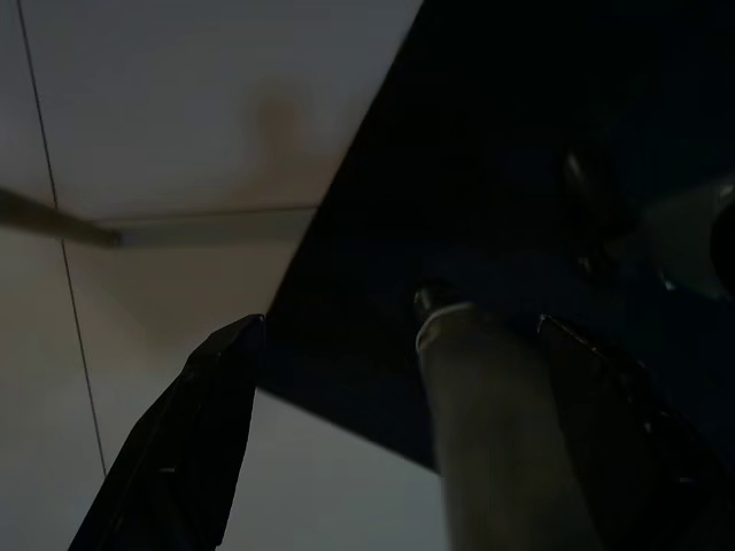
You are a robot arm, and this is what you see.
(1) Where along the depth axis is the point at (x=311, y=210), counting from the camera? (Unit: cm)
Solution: 63.2
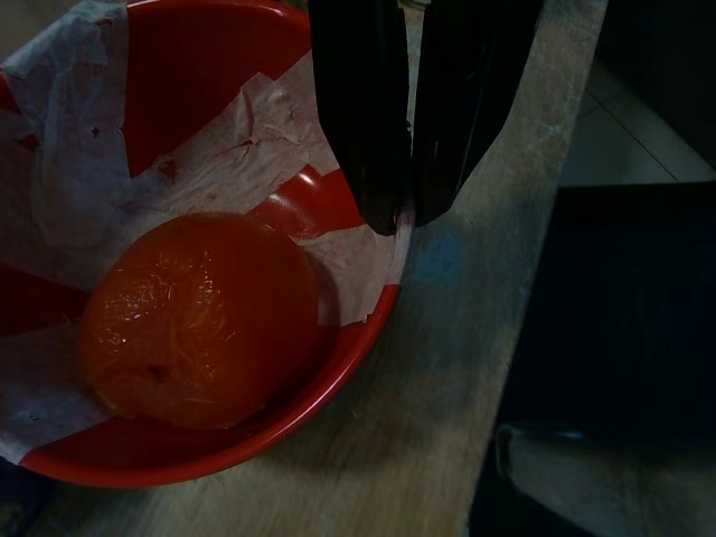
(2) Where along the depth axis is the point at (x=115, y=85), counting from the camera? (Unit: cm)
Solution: 14.7
